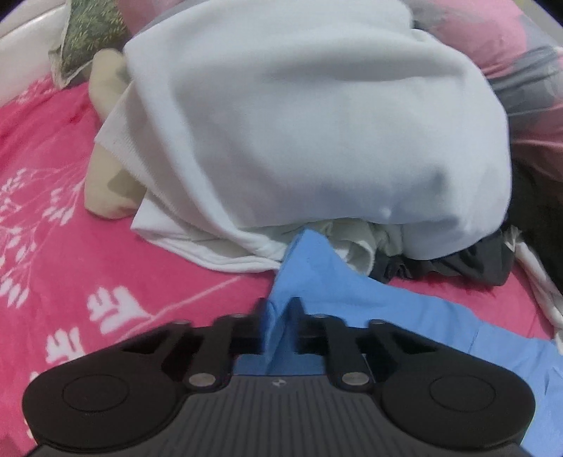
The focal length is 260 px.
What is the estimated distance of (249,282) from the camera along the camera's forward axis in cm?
17.4

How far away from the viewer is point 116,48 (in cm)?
21.0

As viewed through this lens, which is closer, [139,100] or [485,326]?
[139,100]

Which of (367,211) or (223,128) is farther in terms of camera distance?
(367,211)

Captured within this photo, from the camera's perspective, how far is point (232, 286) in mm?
170

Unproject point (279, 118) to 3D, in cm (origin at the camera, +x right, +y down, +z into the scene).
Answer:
(-0.1, -5.5, 10.8)

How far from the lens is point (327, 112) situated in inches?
4.19

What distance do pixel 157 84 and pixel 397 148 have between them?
0.12 metres

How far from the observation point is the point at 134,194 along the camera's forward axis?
0.567 feet

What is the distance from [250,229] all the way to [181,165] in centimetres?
5.8

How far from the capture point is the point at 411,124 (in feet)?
0.35

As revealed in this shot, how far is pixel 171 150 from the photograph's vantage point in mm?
119

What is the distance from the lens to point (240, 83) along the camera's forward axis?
0.325 ft

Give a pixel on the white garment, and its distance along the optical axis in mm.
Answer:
(299, 123), 109 mm

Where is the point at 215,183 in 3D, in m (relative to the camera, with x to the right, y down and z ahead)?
(-0.035, -0.032, 0.135)

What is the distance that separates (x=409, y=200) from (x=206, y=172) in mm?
110

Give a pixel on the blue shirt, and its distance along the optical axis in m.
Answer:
[352,281], 0.154 m

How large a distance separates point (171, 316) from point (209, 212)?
69mm
